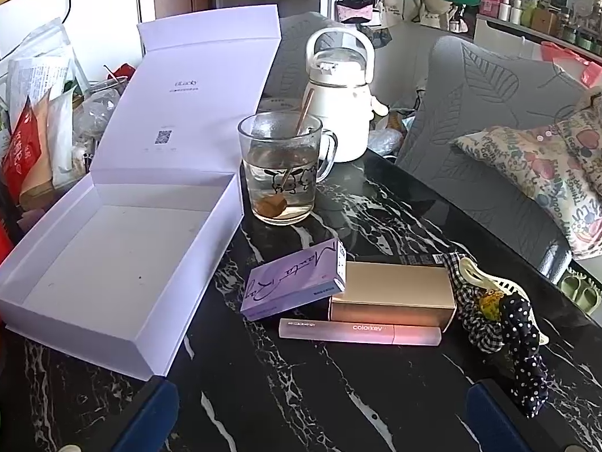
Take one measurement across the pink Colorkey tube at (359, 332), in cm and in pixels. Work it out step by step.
Real size ≈ 13.3 cm
Edge pixels: (278, 328), (440, 337)
Size in pixels = sqrt((440 - 278)^2 + (337 - 328)^2) = 162 px
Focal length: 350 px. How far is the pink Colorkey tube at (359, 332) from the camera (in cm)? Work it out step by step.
Depth = focal length * real size / size in pixels = 350 * 13.3 / 162 = 28.7 cm
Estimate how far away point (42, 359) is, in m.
0.247
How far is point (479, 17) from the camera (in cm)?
124.5
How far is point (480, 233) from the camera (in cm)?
39.3
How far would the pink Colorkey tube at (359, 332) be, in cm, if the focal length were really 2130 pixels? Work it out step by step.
Depth = focal length * real size / size in pixels = 2130 * 13.3 / 162 = 174.9 cm
